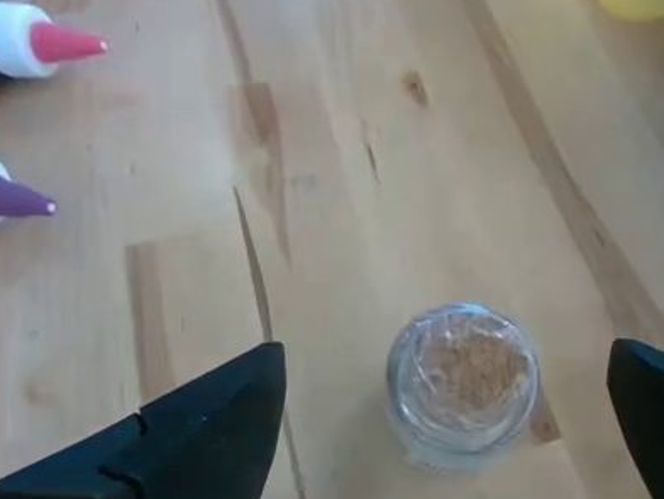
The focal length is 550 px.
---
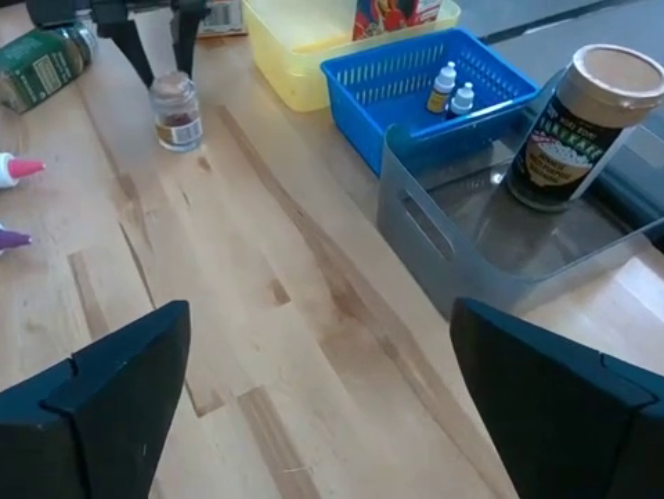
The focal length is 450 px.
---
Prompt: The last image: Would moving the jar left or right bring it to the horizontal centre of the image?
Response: right

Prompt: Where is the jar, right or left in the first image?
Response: right

